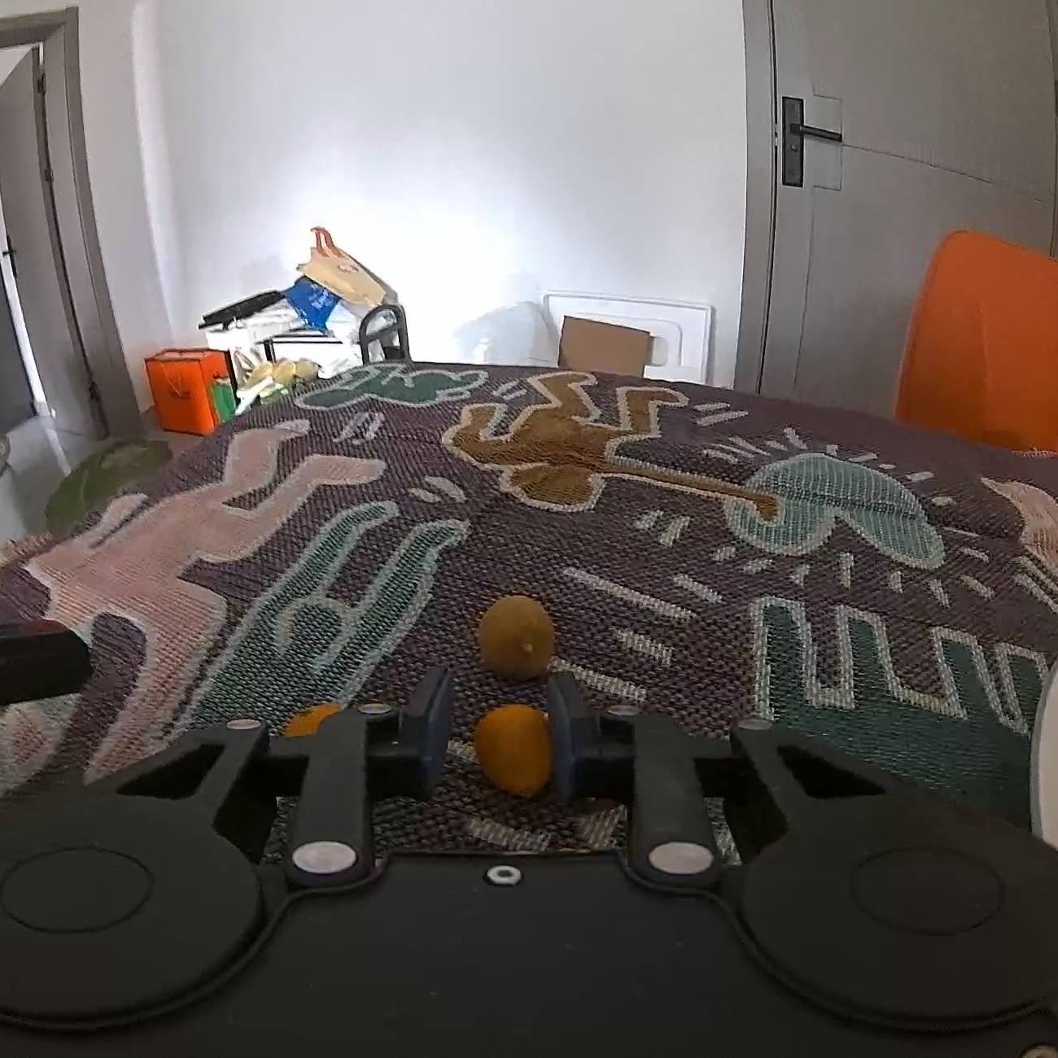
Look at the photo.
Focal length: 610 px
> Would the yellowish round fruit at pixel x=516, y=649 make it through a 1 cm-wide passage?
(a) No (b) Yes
(a)
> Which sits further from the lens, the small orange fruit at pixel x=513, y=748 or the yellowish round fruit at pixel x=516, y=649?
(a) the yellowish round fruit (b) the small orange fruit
(a)
